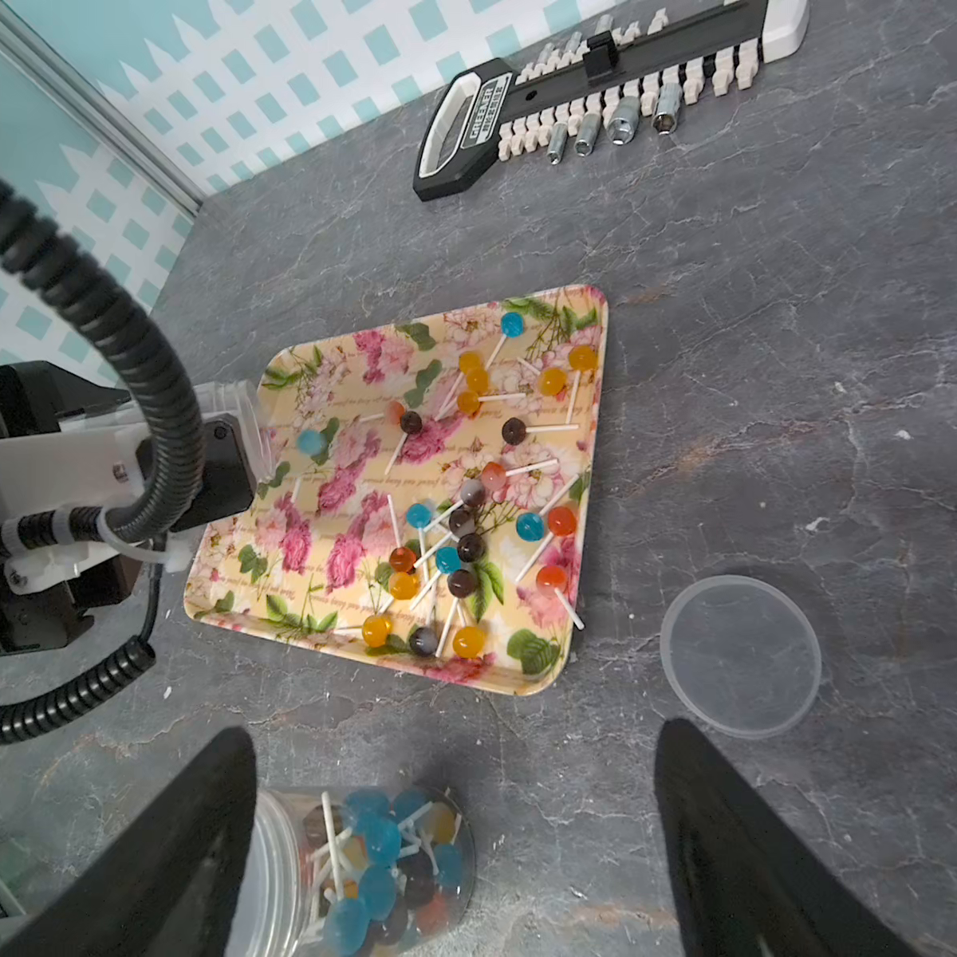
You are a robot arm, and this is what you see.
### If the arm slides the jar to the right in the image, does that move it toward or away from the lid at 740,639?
Toward.

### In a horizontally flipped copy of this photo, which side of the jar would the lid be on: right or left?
Left.

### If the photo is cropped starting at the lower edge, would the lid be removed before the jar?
No.

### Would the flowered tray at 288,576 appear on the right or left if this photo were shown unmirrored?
Left.

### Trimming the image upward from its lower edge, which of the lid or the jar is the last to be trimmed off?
The lid.

